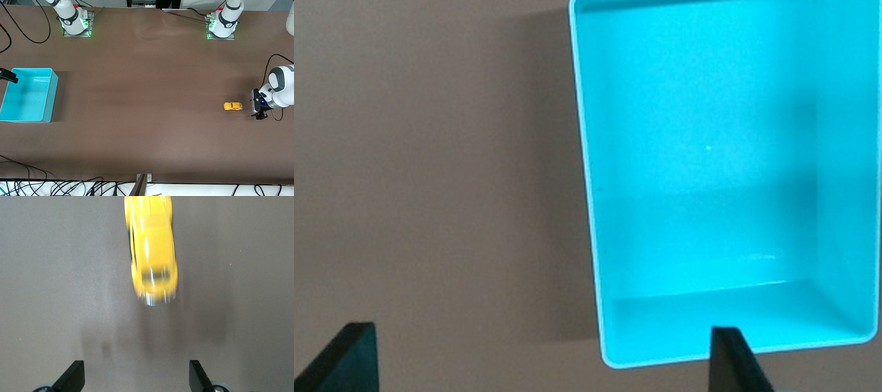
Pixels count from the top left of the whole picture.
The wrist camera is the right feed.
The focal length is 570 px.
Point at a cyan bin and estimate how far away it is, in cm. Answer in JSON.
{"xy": [588, 160], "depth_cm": 47.0}
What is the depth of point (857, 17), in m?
0.455
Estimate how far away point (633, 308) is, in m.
0.564
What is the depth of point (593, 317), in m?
0.582
